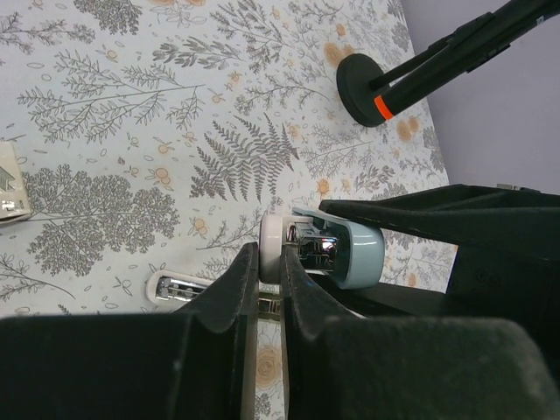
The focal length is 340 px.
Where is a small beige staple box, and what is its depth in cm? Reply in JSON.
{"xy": [14, 201], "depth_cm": 23.8}
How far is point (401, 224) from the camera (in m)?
0.131
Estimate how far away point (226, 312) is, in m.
0.077
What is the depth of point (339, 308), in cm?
8.3
